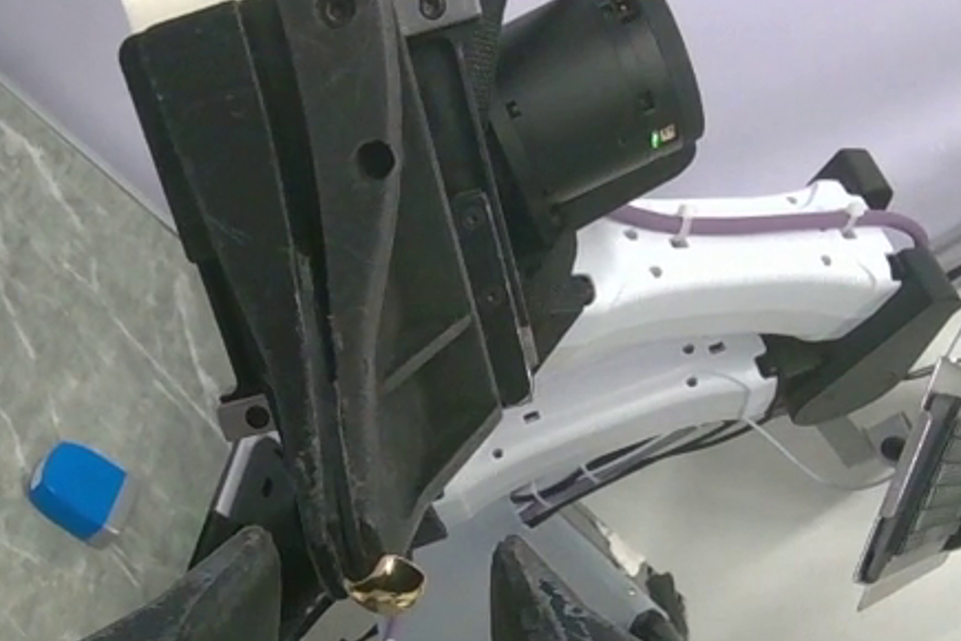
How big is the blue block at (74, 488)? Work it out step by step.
Physical size ~ 4.8 cm
Endpoints: (34, 468), (117, 510)
Size in the image = sqrt((117 - 34)**2 + (510 - 468)**2) = 93 px
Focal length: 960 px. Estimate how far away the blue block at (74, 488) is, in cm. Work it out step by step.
Depth = focal length * physical size / size in the image = 960 * 4.8 / 93 = 49.5 cm
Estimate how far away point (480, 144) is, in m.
0.216
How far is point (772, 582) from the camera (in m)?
1.245
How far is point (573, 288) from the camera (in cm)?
35.3
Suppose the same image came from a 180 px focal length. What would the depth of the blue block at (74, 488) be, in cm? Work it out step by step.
Depth = focal length * physical size / size in the image = 180 * 4.8 / 93 = 9.3 cm
